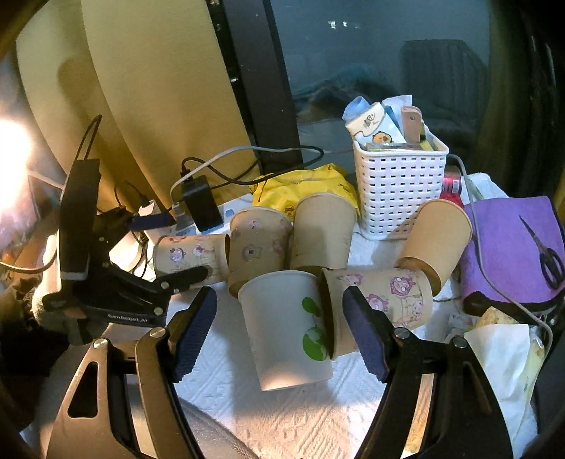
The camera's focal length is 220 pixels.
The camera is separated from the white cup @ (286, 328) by 0.133 meters.
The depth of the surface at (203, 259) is 0.216 meters.
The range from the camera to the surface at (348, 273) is 0.149 meters.
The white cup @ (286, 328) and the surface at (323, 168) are 0.220 meters apart.
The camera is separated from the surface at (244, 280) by 0.184 meters.
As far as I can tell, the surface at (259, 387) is 0.151 meters from the camera.
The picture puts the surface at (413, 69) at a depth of 0.257 meters.
